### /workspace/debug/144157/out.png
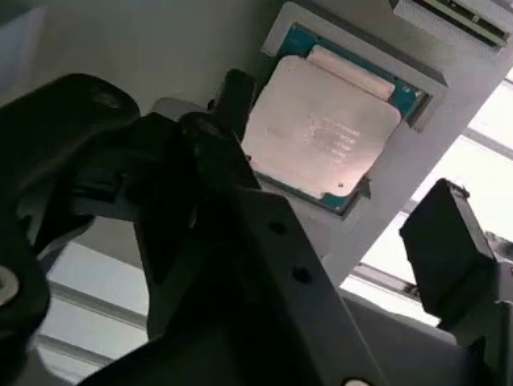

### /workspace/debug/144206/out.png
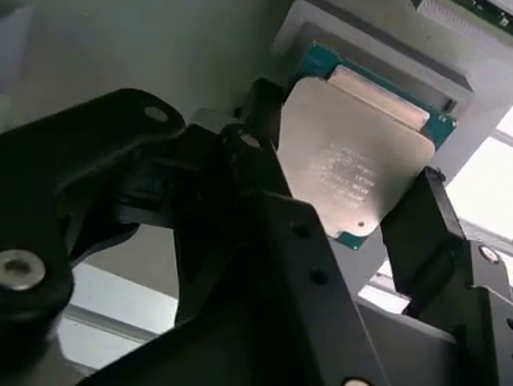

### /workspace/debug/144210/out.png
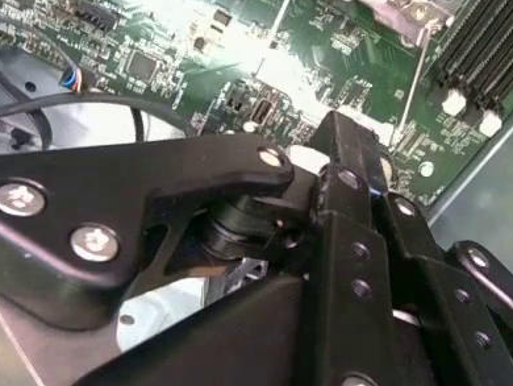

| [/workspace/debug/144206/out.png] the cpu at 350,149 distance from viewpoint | 13.9 cm |
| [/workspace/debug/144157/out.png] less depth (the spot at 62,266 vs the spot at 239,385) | the spot at 239,385 |
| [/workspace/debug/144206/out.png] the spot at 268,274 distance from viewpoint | 7.7 cm |
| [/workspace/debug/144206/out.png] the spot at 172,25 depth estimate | 15.4 cm |
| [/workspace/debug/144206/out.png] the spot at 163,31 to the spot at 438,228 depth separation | 2.9 cm |
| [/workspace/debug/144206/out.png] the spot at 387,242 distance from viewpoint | 14.7 cm |
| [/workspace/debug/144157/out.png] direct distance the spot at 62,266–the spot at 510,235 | 19.6 cm |
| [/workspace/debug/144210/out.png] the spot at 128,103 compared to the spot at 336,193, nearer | the spot at 336,193 |
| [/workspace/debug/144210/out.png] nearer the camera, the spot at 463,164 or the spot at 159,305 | the spot at 159,305 |
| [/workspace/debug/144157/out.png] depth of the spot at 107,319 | 26.1 cm |
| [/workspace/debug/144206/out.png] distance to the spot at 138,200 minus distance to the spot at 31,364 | 4.0 cm |
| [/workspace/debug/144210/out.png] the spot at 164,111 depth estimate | 25.1 cm |
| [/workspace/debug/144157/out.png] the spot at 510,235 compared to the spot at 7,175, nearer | the spot at 7,175 |
